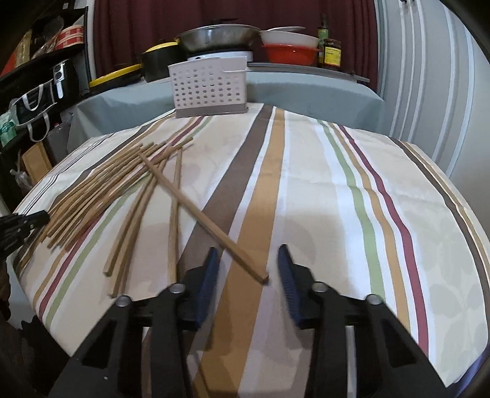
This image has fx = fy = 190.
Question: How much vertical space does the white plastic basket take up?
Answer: 13.5cm

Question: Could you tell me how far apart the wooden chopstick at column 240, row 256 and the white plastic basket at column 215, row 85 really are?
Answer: 39.7cm

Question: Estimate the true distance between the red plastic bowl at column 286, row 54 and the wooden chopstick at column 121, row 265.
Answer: 70.1cm

